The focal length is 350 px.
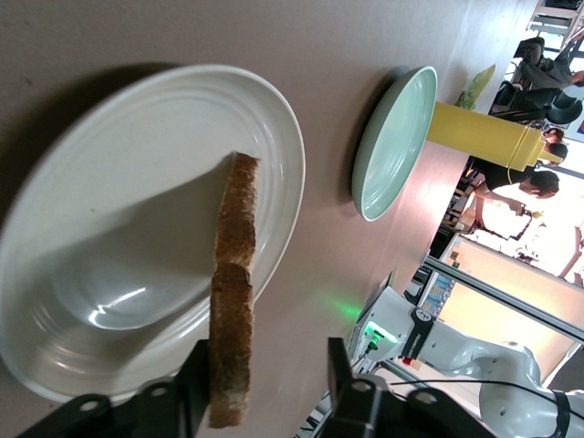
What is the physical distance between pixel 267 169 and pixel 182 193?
0.071 m

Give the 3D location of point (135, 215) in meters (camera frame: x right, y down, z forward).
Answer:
(-0.082, -0.004, 0.181)

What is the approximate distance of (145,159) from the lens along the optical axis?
173mm

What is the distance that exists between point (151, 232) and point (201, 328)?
98 mm

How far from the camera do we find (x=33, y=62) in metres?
0.126

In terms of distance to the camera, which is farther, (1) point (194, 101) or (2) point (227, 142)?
(2) point (227, 142)

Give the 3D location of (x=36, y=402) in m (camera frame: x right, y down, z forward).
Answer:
(-0.138, 0.096, 0.188)

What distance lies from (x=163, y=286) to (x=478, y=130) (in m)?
0.512

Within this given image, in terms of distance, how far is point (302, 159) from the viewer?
0.256 m

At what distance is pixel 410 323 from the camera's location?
2.692 feet

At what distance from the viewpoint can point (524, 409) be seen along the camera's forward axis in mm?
672

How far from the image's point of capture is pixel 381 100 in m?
0.378

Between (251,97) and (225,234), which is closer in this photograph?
(225,234)

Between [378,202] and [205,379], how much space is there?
0.407m

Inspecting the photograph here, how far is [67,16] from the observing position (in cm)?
12.9

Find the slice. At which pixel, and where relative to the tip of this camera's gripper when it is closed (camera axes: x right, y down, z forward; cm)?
[232, 300], offset (-1.7, -2.8, -1.0)

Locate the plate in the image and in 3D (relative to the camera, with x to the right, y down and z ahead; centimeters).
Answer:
(109, 228), at (-9.0, 0.3, 17.1)

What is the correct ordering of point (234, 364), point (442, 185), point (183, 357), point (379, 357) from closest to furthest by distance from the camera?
point (234, 364) < point (183, 357) < point (379, 357) < point (442, 185)

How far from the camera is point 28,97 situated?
129 mm
